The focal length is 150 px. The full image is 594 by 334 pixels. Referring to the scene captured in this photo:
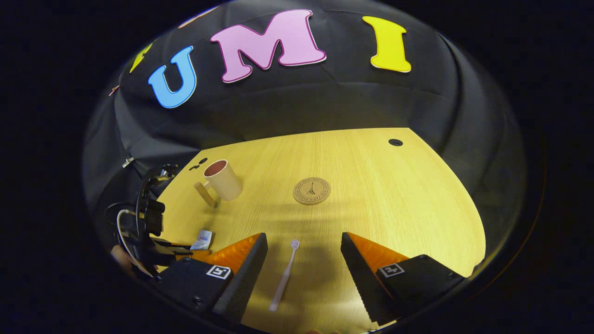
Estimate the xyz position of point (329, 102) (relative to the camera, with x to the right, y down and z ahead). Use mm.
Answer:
(116, -284, 479)

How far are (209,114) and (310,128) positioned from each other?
0.450m

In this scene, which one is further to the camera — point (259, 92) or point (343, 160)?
point (259, 92)

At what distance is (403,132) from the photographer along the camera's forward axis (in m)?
0.486

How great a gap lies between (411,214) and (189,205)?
61.3 centimetres

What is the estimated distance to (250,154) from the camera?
1.840 feet

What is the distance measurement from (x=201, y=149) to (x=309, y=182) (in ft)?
2.297

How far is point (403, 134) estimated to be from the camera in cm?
47.5

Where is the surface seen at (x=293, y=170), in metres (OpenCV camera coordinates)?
(-0.012, -0.004, 0.429)

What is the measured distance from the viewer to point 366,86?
1.321 ft

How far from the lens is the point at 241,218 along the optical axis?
1.033 feet

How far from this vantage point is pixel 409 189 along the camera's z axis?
27.8 centimetres

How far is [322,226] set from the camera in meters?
0.265

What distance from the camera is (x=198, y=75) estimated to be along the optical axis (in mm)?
356

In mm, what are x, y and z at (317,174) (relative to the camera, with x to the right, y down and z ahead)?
(52, 10, 393)

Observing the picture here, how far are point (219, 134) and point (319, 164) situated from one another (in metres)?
0.518

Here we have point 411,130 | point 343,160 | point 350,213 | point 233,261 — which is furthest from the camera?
point 411,130

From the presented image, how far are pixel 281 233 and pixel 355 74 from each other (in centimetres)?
56.6

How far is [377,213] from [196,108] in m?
0.767

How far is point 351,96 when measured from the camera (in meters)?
0.447

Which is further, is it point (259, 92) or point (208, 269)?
point (259, 92)

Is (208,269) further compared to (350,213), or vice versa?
(350,213)

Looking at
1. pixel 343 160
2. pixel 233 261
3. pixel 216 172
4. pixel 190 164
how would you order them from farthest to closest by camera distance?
pixel 190 164 → pixel 343 160 → pixel 216 172 → pixel 233 261
